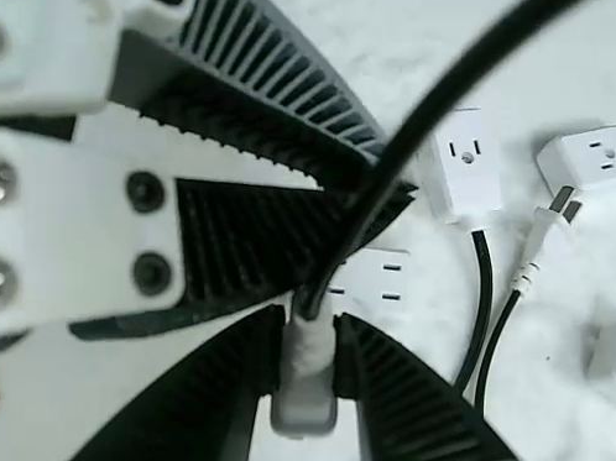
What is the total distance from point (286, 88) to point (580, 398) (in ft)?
0.658

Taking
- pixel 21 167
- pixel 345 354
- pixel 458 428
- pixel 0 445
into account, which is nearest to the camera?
pixel 21 167

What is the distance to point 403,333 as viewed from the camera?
0.744 ft

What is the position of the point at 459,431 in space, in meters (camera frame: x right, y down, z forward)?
(0.024, 0.032, 0.087)

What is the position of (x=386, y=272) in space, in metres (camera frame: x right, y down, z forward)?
(0.033, 0.018, 0.233)

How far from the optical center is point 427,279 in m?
0.235

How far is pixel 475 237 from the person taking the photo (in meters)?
0.242

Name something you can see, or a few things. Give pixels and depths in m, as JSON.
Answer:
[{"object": "pale plug", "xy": [302, 394], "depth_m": 0.122}]

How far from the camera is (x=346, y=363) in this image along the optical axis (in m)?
0.118

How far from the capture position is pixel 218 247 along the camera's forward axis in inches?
3.69

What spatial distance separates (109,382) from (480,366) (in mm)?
143

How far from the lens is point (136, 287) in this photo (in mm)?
77

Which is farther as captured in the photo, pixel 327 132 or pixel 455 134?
pixel 455 134

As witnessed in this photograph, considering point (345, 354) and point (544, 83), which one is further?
point (544, 83)

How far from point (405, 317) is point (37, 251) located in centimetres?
18.0

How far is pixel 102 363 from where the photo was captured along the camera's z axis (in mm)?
207

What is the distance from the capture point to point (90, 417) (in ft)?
0.662
